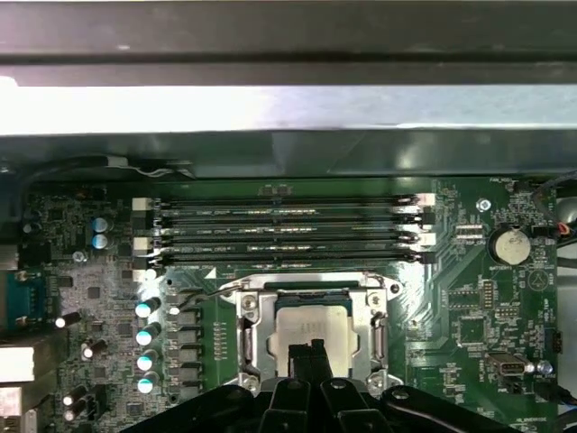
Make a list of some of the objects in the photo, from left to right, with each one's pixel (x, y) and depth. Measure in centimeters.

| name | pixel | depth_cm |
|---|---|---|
| cylindrical capacitor | [68, 319] | 19.1 |
| cylindrical capacitor | [70, 414] | 18.7 |
| cylindrical capacitor | [77, 392] | 19.3 |
| cylindrical capacitor | [99, 345] | 19.5 |
| cylindrical capacitor | [99, 225] | 19.0 |
| cylindrical capacitor | [99, 242] | 19.0 |
| cylindrical capacitor | [143, 309] | 19.1 |
| cylindrical capacitor | [147, 335] | 19.1 |
| cylindrical capacitor | [147, 360] | 19.2 |
| cylindrical capacitor | [147, 383] | 19.2 |
| black RAM slot | [286, 246] | 19.9 |
| metal CPU socket bracket | [347, 310] | 19.6 |
| black RAM slot | [397, 200] | 19.9 |
| green motherboard | [471, 325] | 20.4 |
| black cable | [536, 197] | 20.3 |
| cylindrical capacitor | [544, 366] | 20.3 |

